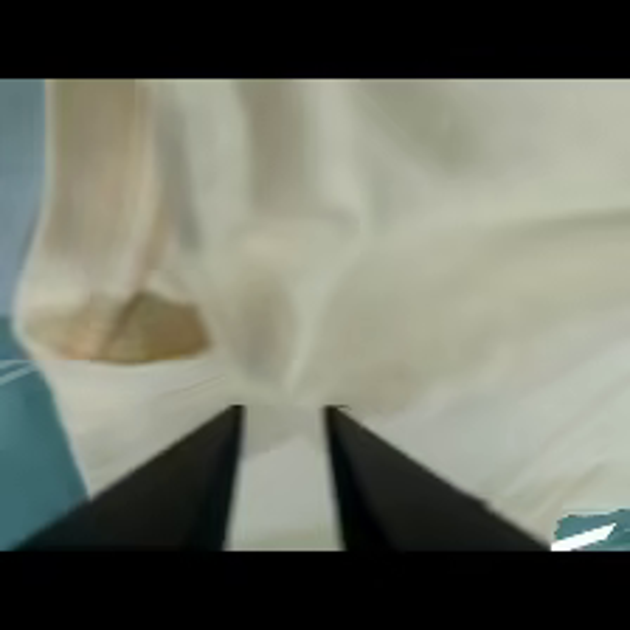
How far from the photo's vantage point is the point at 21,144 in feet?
0.488

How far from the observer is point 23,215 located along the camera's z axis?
0.518 feet

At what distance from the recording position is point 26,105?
145mm
